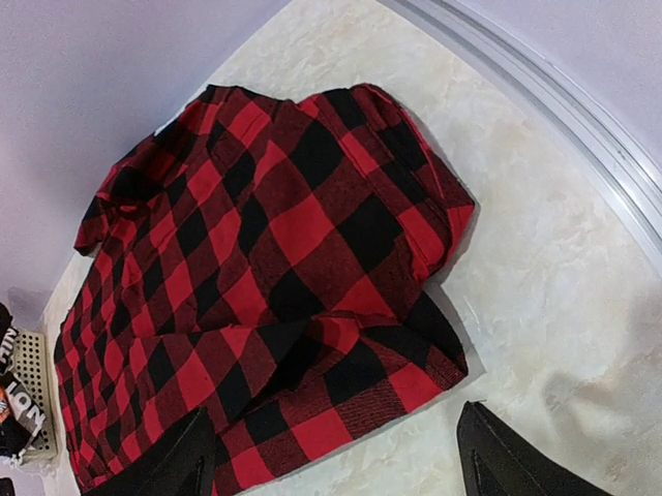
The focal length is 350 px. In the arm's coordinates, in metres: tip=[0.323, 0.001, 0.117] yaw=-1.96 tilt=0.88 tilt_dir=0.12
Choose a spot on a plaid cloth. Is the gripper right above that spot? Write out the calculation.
Plaid cloth: at (272, 233)
Where the gripper would land: (427, 391)
Gap right in the image ≈ -0.103 m
Gap up in the image ≈ 0.108 m
Image right, in the arm's axes = (cos(yaw), sin(yaw)) = (cos(-1.96), sin(-1.96)) = (-0.379, -0.925)
Image up, in the arm's axes = (-sin(yaw), cos(yaw)) = (0.925, -0.379)
Move = gap right * image right + gap up * image up = -0.103 * (-0.379, -0.925) + 0.108 * (0.925, -0.379) = (0.139, 0.054) m
New position = tip + move = (0.323, 0.001) + (0.139, 0.054) = (0.462, 0.055) m
Distance to move = sqrt(0.139^2 + 0.054^2) = 0.149 m
Lined up (within 0.02 m)? 0.149 >= 0.02, so no
